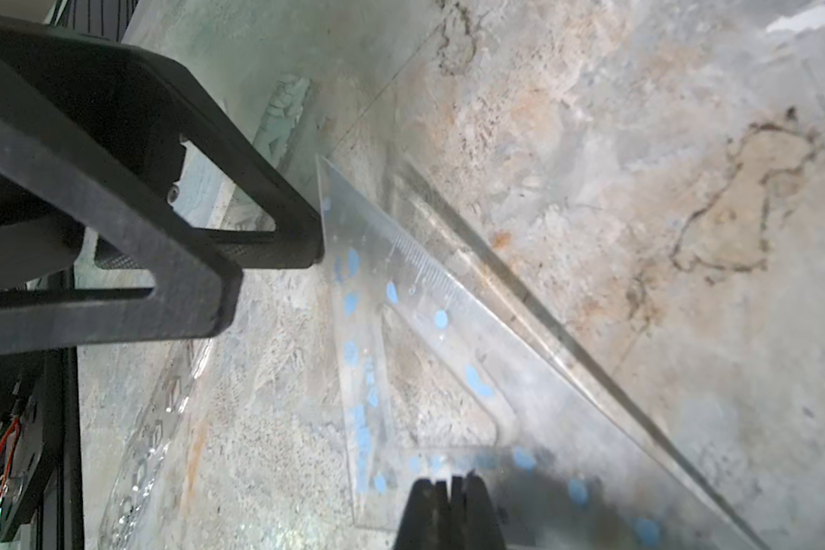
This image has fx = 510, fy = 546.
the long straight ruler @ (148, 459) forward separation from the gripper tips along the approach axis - 0.081 metres
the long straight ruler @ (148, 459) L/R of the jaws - left
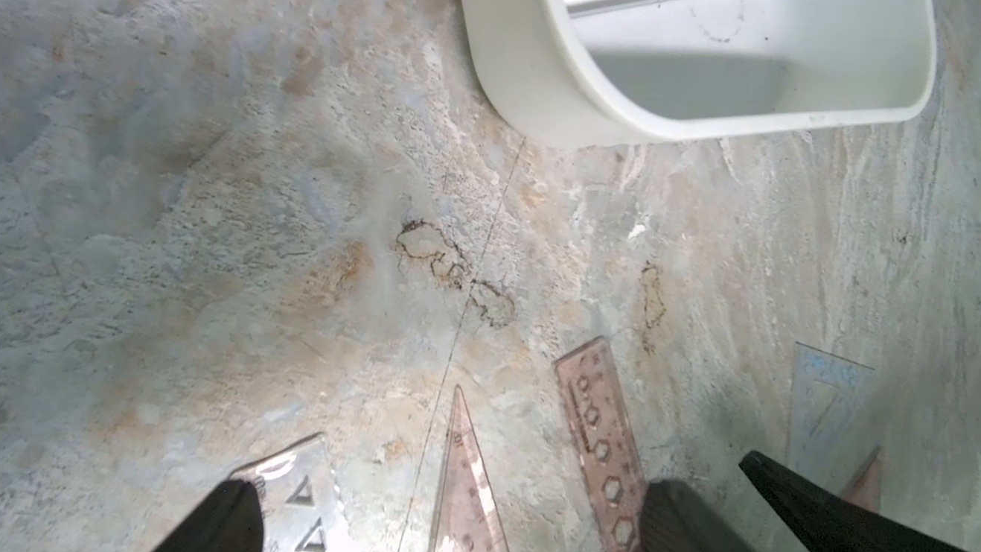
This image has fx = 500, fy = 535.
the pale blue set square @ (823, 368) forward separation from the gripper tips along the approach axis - 0.161 metres
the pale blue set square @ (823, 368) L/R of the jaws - right
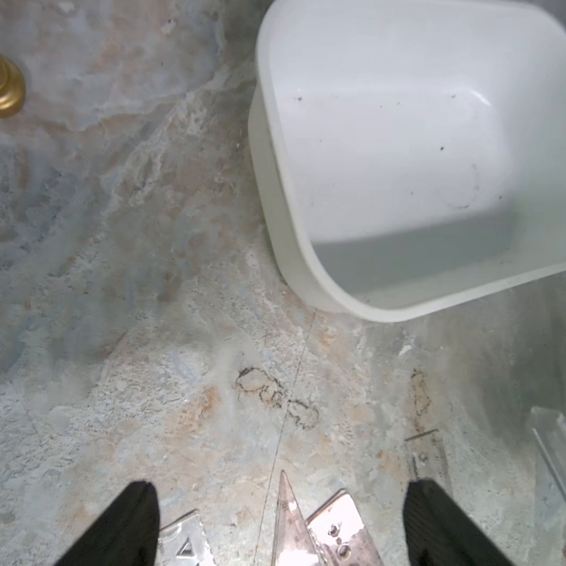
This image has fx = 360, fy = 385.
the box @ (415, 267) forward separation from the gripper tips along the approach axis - 0.176 metres
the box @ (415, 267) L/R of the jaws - right
